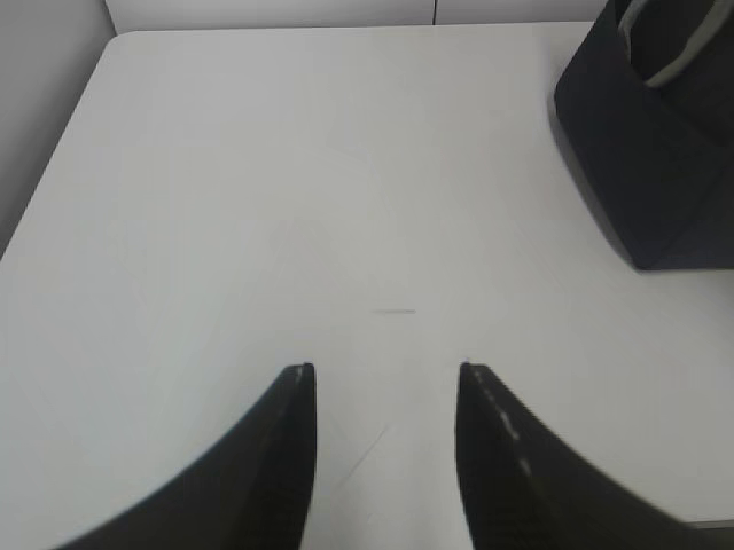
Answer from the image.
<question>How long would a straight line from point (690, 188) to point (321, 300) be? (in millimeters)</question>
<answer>267 millimeters</answer>
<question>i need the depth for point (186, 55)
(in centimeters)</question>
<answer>63.7 centimeters</answer>
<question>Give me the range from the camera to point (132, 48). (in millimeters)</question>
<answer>647 millimeters</answer>
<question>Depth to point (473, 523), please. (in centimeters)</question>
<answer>10.6 centimeters</answer>
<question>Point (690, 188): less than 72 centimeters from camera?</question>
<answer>yes</answer>
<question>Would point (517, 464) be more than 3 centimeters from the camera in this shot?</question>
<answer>yes</answer>
